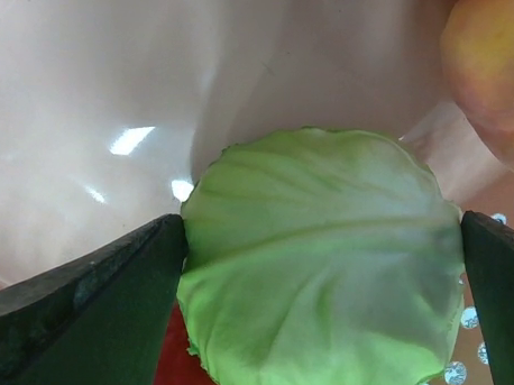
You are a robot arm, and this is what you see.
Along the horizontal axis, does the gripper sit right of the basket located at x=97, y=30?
yes

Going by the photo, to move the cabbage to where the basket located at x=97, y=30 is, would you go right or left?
left

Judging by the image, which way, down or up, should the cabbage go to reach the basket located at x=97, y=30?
up

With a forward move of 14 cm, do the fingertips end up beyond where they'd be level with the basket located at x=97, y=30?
yes

